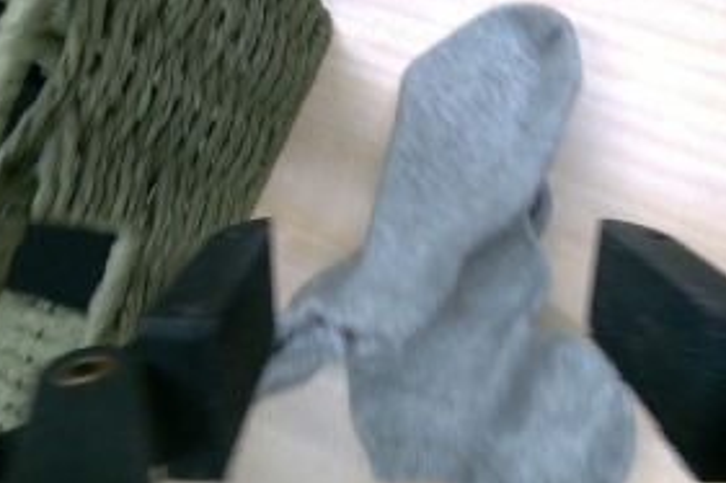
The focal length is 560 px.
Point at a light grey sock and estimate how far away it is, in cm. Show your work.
Position in the image: (489, 86)
Endpoints: (357, 355), (535, 5)
Span in pixels = √((535 − 357)² + (355 − 5)²) = 393 px
True span ≈ 12.9 cm
Distance = focal length × true span / span in pixels = 560 × 12.9 / 393 = 18.4 cm
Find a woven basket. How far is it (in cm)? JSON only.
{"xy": [166, 9], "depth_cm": 11.5}
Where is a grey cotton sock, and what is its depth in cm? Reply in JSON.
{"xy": [492, 406], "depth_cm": 18.2}
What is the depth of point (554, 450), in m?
0.179
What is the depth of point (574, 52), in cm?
17.8
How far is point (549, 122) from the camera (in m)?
0.178
